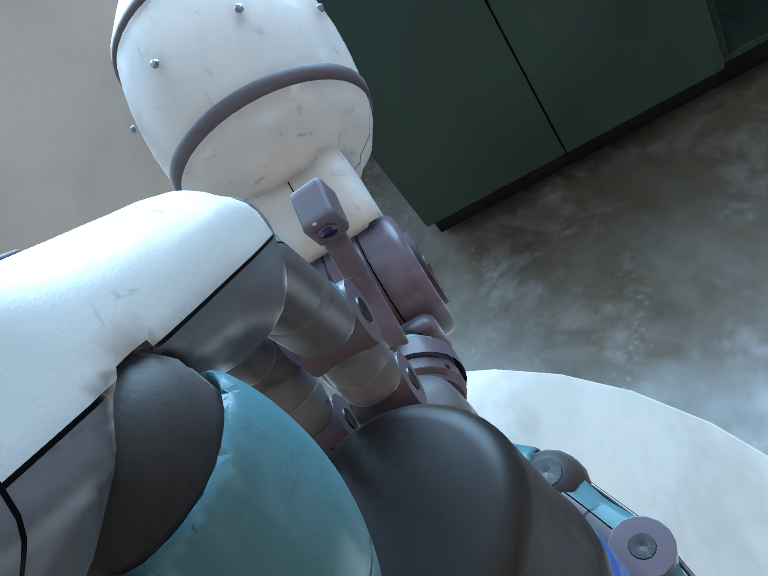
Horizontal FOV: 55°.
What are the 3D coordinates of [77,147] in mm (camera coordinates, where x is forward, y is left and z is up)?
(2047, 858, 393)

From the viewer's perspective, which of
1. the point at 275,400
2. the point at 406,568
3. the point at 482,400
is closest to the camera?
the point at 406,568

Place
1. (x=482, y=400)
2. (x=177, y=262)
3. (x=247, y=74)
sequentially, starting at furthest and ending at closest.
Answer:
1. (x=482, y=400)
2. (x=247, y=74)
3. (x=177, y=262)

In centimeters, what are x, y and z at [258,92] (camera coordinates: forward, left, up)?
(40.0, 6.9, 10.7)

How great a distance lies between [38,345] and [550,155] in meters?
1.570

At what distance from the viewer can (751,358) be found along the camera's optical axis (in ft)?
3.973

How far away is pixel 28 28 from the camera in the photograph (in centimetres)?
179.9

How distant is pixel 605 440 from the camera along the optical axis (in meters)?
0.454

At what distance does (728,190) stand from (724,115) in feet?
0.697

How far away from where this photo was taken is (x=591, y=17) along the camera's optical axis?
1.361m

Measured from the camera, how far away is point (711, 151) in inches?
59.24

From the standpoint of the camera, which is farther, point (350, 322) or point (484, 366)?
point (484, 366)

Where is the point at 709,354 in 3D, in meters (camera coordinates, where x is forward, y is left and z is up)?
(1.254, -0.558, -0.114)

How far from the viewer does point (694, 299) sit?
133.0 centimetres

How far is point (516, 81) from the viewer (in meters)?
1.439

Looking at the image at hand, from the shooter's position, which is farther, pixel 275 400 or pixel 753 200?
pixel 753 200

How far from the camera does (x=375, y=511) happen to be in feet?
0.606

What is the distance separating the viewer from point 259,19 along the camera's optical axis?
41.3 cm

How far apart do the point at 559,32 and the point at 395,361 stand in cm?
130.2

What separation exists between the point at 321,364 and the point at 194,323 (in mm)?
97

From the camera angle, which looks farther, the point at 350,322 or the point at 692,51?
the point at 692,51

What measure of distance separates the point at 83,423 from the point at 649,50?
152.5cm

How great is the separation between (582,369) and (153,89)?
43.63 inches
